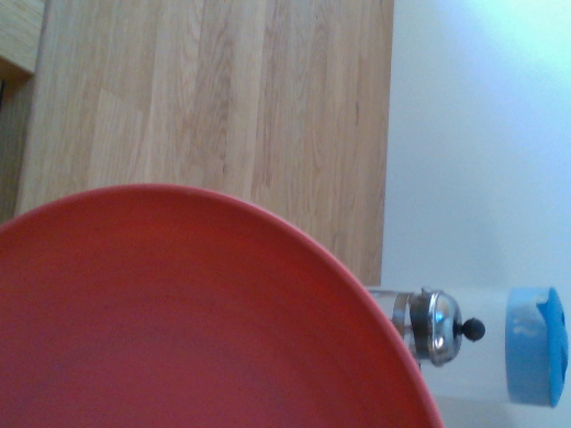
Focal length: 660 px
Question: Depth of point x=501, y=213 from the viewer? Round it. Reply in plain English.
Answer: 92 centimetres or so.

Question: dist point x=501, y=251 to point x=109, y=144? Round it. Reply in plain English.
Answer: That's roughly 63 centimetres.

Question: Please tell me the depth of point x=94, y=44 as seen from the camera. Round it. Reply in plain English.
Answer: It's roughly 44 centimetres from the lens.

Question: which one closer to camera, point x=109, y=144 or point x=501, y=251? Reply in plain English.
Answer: point x=109, y=144

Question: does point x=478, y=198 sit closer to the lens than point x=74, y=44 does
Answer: No

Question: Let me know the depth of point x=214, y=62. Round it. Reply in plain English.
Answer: The depth is 57 centimetres.

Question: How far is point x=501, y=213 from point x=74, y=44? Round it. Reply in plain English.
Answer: 67 centimetres

